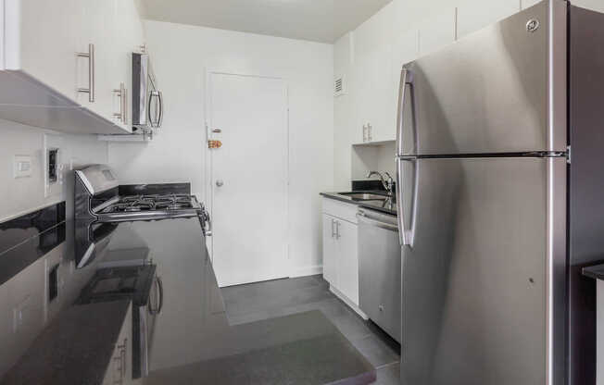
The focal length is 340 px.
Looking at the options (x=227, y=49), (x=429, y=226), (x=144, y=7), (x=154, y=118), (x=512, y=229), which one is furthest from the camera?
(x=227, y=49)

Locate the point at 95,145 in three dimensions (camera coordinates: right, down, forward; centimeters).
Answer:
(-153, -35, 252)

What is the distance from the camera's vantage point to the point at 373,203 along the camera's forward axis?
2.45m

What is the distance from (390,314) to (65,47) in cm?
206

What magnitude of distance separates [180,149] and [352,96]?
5.43ft

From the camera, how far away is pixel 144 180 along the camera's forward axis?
2.95 meters

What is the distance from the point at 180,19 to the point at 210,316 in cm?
302

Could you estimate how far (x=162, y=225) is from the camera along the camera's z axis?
1609 mm

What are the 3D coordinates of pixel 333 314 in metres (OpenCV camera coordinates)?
(0.24, 0.95, 2.65)

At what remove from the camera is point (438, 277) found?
5.02 ft

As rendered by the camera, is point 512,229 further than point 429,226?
No

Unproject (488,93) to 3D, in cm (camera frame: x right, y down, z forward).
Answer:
(70, -37, 128)

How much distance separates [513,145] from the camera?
1196 millimetres

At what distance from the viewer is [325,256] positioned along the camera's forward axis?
3.18 metres

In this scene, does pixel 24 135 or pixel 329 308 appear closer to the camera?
pixel 24 135

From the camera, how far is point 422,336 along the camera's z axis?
5.39ft

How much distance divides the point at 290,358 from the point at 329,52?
3565 mm

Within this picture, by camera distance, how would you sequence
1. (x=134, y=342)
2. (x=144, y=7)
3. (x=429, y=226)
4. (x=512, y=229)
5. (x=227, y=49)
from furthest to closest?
1. (x=227, y=49)
2. (x=144, y=7)
3. (x=429, y=226)
4. (x=512, y=229)
5. (x=134, y=342)

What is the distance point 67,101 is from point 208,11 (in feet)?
7.81

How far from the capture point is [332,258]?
9.93ft

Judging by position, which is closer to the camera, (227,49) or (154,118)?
(154,118)

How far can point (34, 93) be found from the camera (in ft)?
2.35

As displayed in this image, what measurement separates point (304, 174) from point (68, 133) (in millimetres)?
2109
